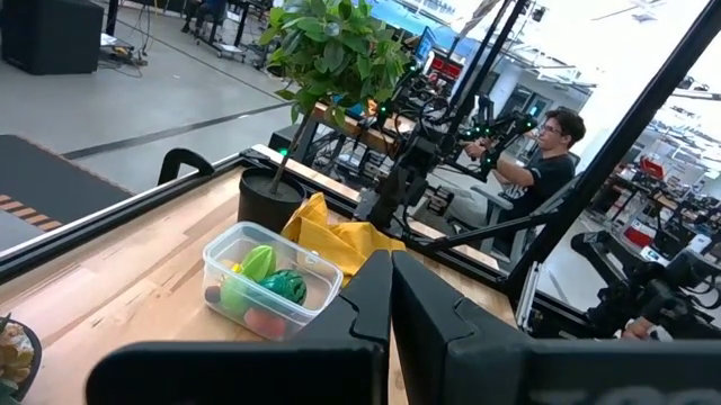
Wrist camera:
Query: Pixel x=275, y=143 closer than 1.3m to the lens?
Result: no
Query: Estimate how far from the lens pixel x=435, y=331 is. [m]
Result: 0.06
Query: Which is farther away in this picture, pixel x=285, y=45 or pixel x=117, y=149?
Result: pixel x=117, y=149
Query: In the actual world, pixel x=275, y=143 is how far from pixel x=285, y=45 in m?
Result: 2.02
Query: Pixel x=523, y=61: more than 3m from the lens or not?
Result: yes
